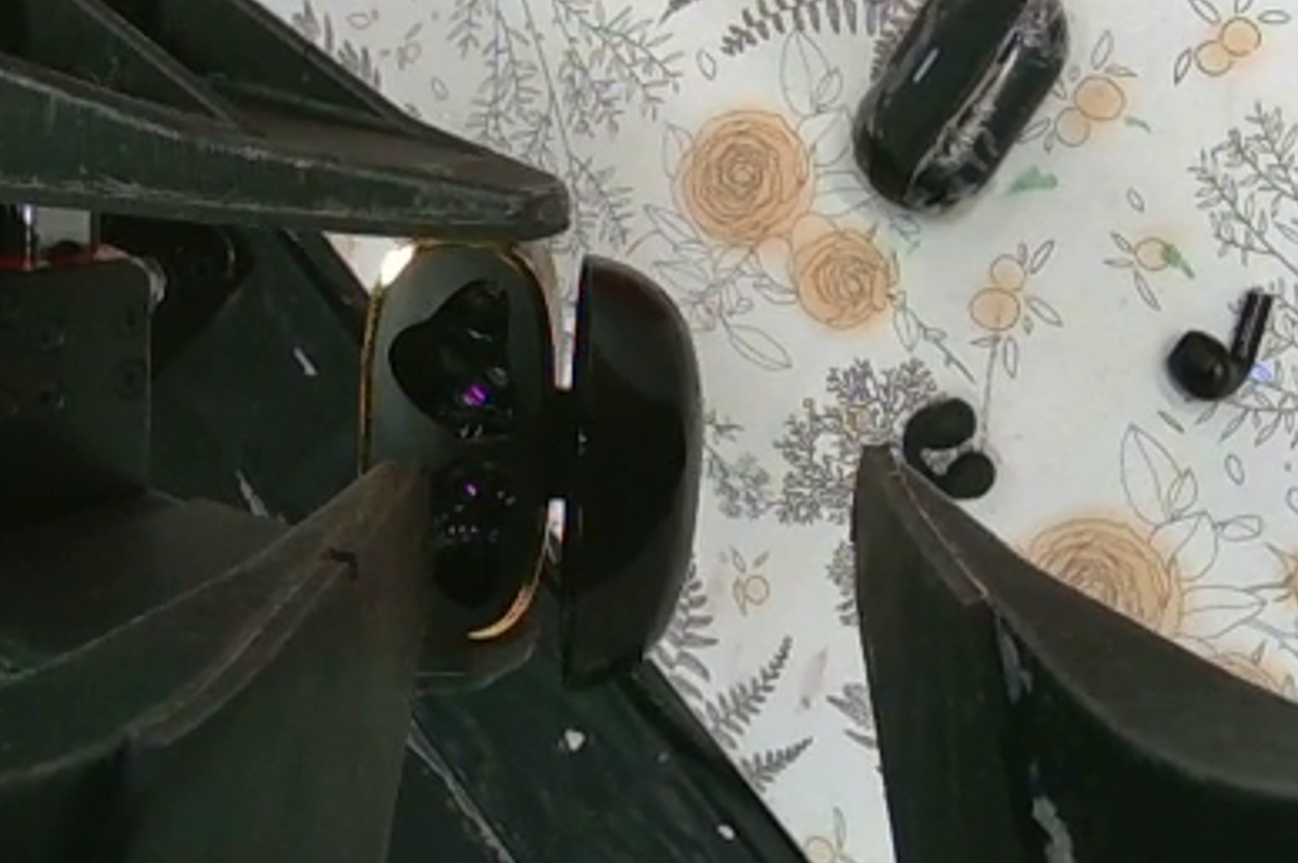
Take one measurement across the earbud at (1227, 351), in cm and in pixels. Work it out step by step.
Physical size ~ 2.6 cm
Edge pixels: (1179, 383), (1266, 327)
Size in the image = sqrt((1266 - 1179)**2 + (383 - 327)**2) = 103 px
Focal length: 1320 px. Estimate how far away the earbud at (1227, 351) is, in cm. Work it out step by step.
Distance from the camera = focal length * physical size / size in the image = 1320 * 2.6 / 103 = 33.3 cm
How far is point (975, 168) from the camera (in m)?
0.335
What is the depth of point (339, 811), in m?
0.102
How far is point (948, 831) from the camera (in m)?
0.098
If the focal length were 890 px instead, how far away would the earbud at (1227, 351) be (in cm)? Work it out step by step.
Distance from the camera = focal length * physical size / size in the image = 890 * 2.6 / 103 = 22.5 cm
